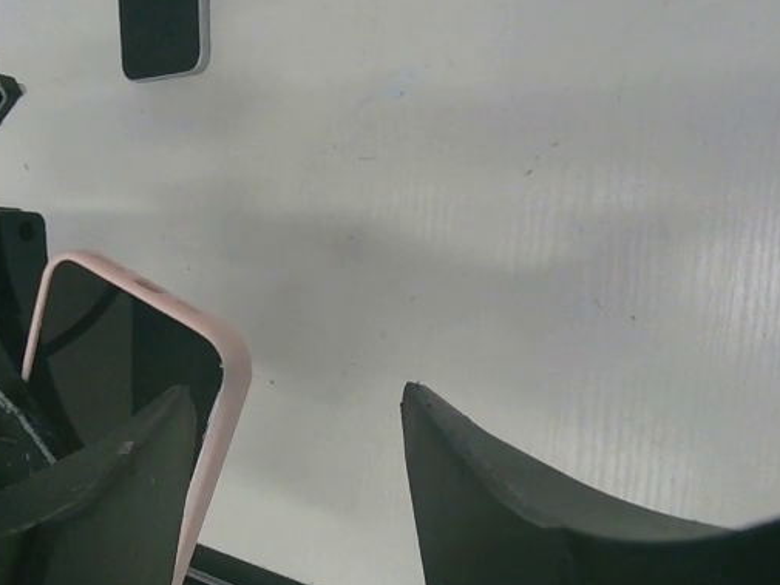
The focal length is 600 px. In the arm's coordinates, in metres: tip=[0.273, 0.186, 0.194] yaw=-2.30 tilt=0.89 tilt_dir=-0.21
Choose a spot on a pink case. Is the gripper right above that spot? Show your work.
Pink case: at (237, 368)
Spot straight below the gripper: (492, 317)
Error right in the picture ≈ -0.022 m
Error up in the picture ≈ 0.004 m
Picture right, in the arm's axes = (cos(yaw), sin(yaw)) = (cos(-2.30), sin(-2.30)) = (-0.666, -0.746)
Picture up, in the arm's axes = (-sin(yaw), cos(yaw)) = (0.746, -0.666)
Move = error right × picture right + error up × picture up = -0.022 × (-0.666, -0.746) + 0.004 × (0.746, -0.666) = (0.018, 0.014) m
Target = tip + move = (0.273, 0.186) + (0.018, 0.014) = (0.291, 0.200) m
Distance to move = √(0.018² + 0.014²) = 0.023 m
Lined up (within 0.02 m)? 0.023 ≥ 0.02, so no
